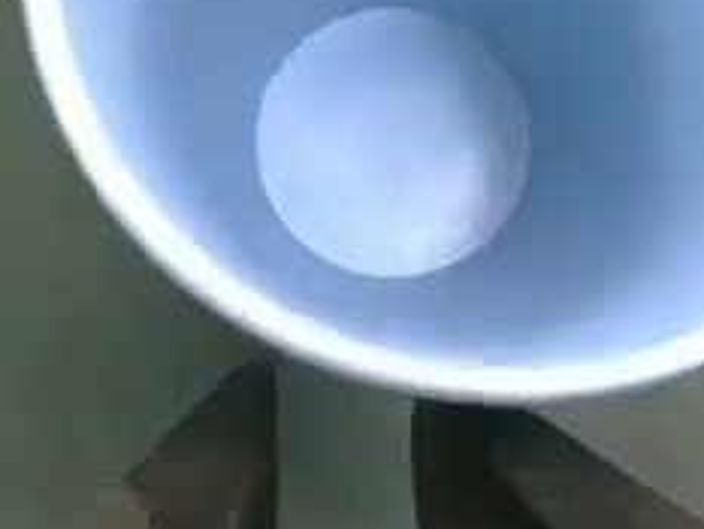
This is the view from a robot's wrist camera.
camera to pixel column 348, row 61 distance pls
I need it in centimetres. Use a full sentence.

From where the picture was taken, pixel column 348, row 61 is about 15.7 cm away.

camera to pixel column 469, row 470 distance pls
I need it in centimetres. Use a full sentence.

From where the picture was taken, pixel column 469, row 470 is about 8.8 cm away.

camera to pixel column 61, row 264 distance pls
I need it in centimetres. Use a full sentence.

From where the picture was taken, pixel column 61, row 264 is about 18.0 cm away.

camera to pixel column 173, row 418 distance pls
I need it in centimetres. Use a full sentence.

From where the picture was taken, pixel column 173, row 418 is about 18.0 cm away.

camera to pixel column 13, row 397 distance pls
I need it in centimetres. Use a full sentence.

From where the picture was taken, pixel column 13, row 397 is about 17.8 cm away.

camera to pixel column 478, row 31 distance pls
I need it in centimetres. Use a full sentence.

From where the picture was taken, pixel column 478, row 31 is about 15.3 cm away.

